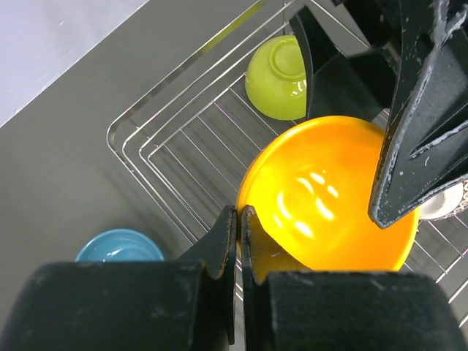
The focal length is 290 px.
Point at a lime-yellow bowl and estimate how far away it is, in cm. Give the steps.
Pixel: (275, 77)
Edges: (275, 38), (275, 118)
Apparent span = 118 - 38 = 80 px
Real span: about 9.8 cm
Distance from the camera = focal length * real span / apparent span = 290 * 9.8 / 80 = 35.5 cm
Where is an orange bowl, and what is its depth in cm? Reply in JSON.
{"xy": [308, 184], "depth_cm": 18.4}
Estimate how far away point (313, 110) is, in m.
0.216
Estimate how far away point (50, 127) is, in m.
0.415
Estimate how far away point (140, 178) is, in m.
0.397
